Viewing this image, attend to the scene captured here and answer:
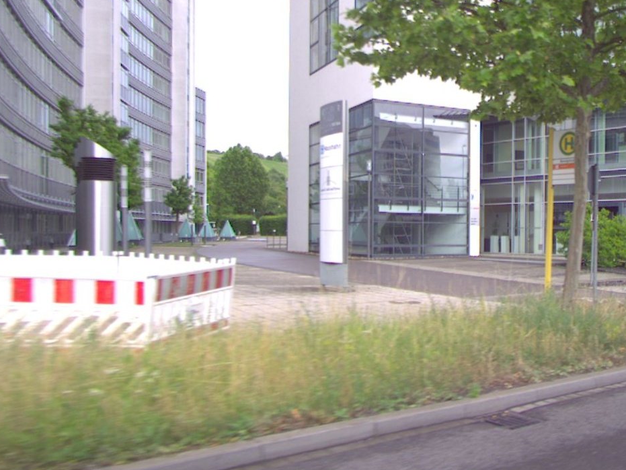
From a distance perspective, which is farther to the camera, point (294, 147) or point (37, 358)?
point (294, 147)

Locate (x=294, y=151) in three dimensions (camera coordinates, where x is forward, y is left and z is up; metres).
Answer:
(44.43, 1.06, 5.27)

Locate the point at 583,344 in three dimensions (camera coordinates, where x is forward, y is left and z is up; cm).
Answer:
(809, -345, -134)

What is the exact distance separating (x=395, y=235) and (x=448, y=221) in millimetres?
3026

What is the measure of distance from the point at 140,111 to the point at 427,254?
192 feet

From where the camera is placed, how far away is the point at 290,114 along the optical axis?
1781 inches

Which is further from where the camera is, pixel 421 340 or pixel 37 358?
pixel 421 340

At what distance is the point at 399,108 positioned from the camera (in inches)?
1490

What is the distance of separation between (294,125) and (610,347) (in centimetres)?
3777

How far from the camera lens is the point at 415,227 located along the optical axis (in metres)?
36.3

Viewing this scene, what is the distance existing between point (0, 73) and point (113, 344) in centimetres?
3795

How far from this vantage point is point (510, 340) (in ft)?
24.3

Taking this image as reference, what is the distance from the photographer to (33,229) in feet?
162

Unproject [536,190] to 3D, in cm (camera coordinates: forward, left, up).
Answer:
(3662, -1279, 243)

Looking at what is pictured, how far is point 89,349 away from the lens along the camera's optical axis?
561 centimetres

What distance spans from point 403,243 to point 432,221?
1960 mm

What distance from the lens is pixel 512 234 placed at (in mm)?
36717

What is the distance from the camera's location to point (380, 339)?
22.8 ft

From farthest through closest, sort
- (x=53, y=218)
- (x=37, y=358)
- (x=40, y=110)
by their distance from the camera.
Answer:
(x=53, y=218)
(x=40, y=110)
(x=37, y=358)

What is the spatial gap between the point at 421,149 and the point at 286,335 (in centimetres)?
2829

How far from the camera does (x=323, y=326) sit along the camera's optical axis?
781cm

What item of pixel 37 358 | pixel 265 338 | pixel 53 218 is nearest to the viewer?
pixel 37 358

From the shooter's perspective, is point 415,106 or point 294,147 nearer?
point 415,106
